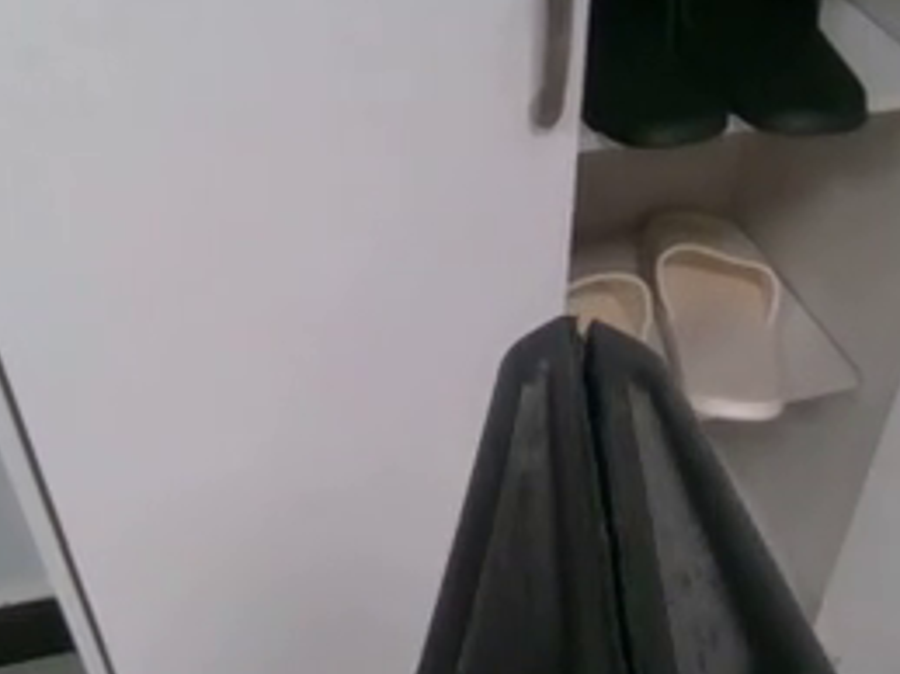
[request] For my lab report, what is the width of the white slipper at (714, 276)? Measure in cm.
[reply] 8.2 centimeters
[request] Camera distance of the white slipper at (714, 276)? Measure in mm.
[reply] 782 millimeters
